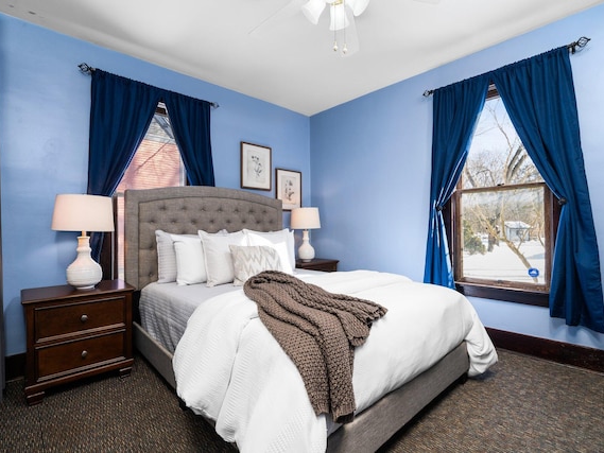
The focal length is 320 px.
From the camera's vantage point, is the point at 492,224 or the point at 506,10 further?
the point at 492,224

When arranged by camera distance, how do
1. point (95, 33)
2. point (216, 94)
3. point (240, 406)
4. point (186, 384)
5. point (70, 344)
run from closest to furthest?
point (240, 406)
point (186, 384)
point (70, 344)
point (95, 33)
point (216, 94)

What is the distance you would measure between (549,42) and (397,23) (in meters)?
1.26

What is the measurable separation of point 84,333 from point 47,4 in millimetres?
2321

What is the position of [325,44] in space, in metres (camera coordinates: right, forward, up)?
(0.20, 2.79, 1.60)

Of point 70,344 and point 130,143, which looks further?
point 130,143

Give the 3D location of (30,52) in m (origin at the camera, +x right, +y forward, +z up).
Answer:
(-2.10, 2.45, 1.34)

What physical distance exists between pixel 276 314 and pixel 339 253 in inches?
110

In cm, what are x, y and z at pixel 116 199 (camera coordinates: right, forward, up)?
(-164, 280, 23)

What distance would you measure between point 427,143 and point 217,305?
2.73 m

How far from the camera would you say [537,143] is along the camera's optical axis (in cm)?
256

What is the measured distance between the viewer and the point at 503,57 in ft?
9.25

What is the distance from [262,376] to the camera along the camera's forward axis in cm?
122

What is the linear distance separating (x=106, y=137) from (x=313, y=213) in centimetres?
228

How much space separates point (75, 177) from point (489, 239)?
372 cm

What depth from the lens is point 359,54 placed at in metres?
2.97

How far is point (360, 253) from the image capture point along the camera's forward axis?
3.95m

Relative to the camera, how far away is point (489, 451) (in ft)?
5.09

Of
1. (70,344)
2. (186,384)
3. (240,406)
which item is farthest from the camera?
(70,344)

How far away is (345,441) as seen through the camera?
1.29 m

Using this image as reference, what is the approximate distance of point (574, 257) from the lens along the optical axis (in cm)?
239

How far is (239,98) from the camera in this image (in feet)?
12.3
